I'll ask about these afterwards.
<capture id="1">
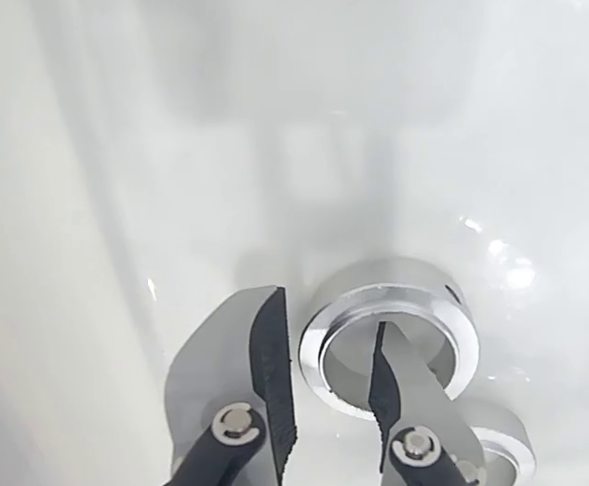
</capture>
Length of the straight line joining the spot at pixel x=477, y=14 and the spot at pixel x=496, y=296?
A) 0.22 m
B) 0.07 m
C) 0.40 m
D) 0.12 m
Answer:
B
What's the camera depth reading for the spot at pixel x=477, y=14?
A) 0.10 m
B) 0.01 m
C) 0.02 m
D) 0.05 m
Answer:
A
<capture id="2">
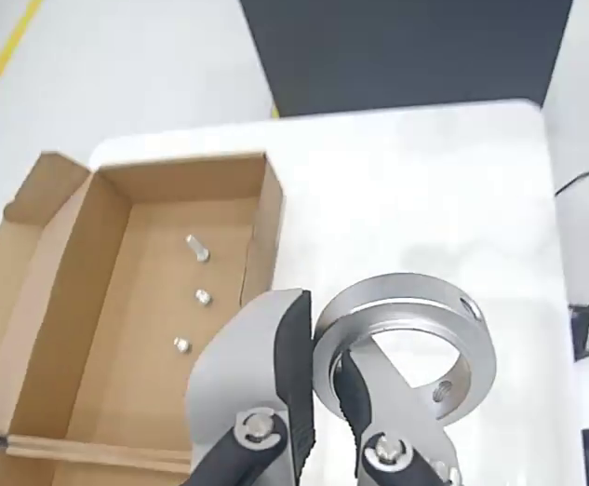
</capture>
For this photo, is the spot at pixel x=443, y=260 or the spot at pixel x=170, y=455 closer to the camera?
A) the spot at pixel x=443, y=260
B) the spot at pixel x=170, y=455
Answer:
B
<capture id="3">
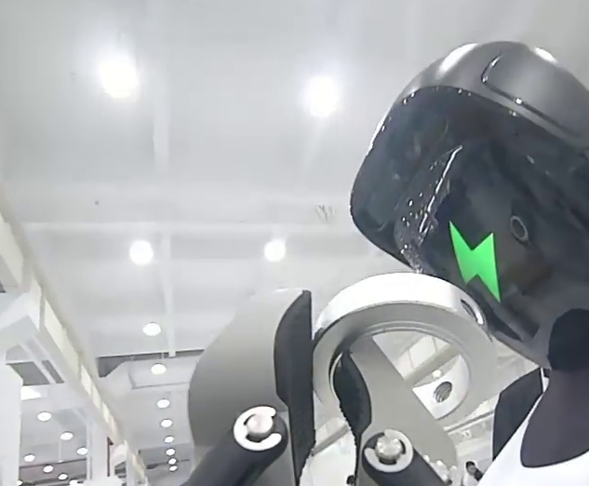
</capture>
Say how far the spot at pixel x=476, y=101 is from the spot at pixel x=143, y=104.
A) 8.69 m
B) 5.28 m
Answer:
B
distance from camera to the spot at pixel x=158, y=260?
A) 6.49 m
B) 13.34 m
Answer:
A
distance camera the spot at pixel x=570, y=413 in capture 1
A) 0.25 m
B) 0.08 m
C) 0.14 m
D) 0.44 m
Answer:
C
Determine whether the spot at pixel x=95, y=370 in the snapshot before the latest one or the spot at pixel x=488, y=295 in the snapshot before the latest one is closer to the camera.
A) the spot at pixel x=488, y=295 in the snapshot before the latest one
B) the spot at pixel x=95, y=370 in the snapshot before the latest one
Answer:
A
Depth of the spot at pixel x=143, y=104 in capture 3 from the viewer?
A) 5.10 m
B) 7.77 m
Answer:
A
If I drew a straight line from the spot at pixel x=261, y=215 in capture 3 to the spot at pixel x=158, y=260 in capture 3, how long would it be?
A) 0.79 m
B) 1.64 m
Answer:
B
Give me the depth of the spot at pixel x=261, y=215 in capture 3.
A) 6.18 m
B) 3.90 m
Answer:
A
